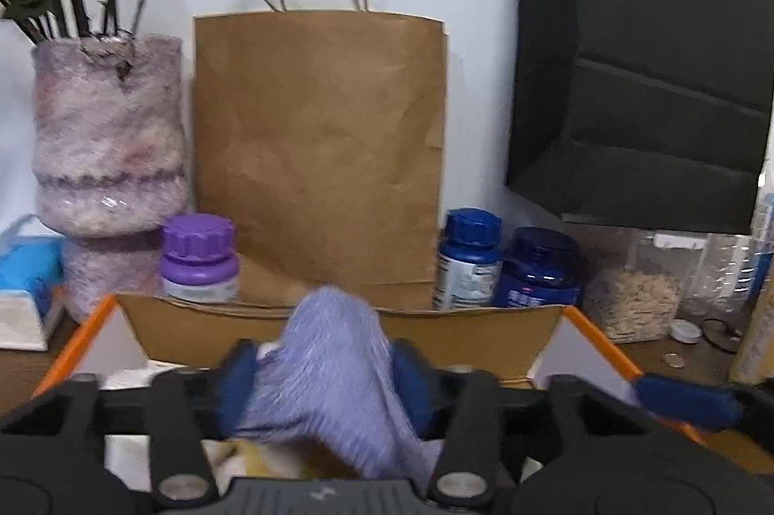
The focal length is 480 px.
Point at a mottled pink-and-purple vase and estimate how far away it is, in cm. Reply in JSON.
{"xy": [107, 139], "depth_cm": 30.3}
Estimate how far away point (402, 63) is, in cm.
34.0
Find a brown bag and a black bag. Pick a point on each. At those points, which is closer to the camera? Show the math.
Brown bag: pixel (318, 158), depth ≈ 36.0 cm
Black bag: pixel (658, 75), depth ≈ 30.2 cm
Depths: 30.2 < 36.0
Closer to the camera: black bag
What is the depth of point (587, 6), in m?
0.289
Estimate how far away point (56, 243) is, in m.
0.396
